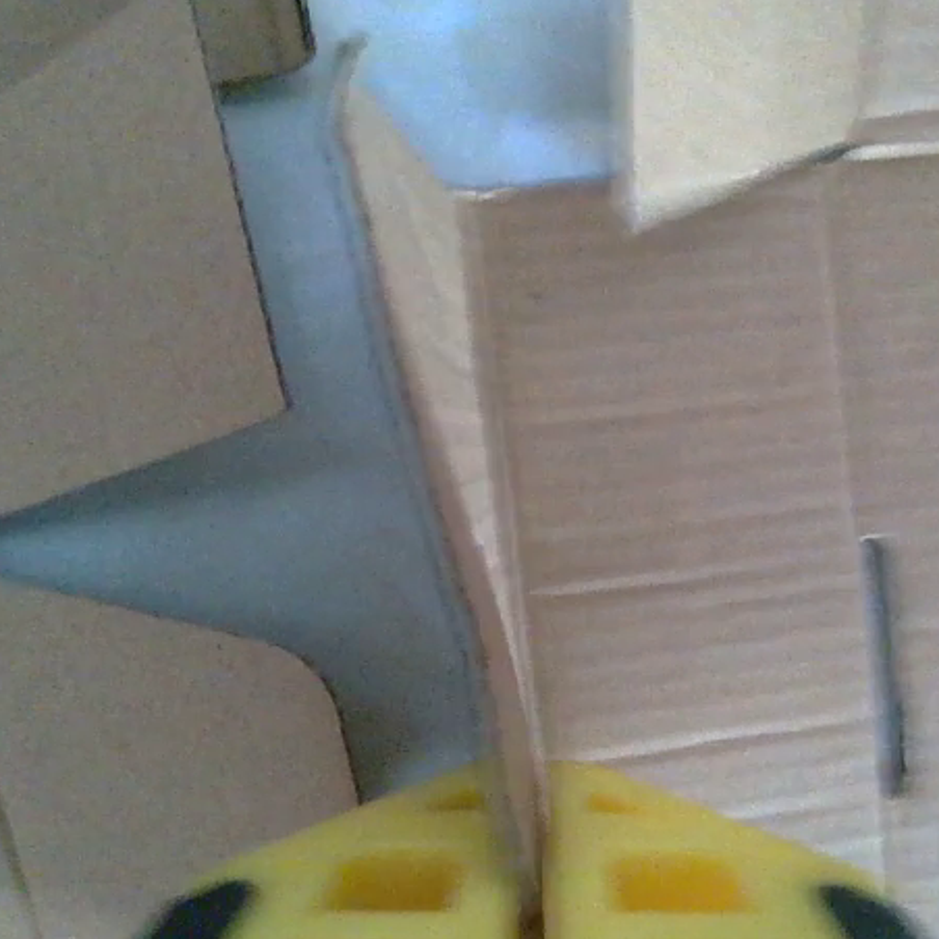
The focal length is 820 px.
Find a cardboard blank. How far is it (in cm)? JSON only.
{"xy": [82, 318], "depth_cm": 10.1}
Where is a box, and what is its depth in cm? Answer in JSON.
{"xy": [82, 753], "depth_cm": 10.6}
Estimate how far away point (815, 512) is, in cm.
12.3
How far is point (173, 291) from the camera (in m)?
0.10
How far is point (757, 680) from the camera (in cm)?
12.3
